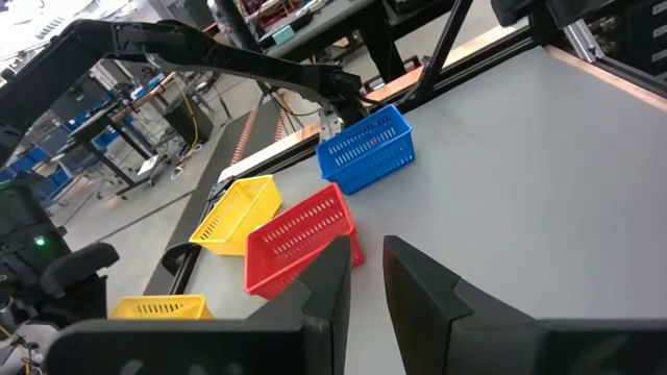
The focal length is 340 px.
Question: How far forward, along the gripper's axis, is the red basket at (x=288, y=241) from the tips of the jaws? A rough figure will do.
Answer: 37 cm

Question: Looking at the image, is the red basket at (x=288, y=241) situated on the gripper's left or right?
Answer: left

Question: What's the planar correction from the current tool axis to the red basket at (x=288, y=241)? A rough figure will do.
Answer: left by 9 cm / down by 20 cm

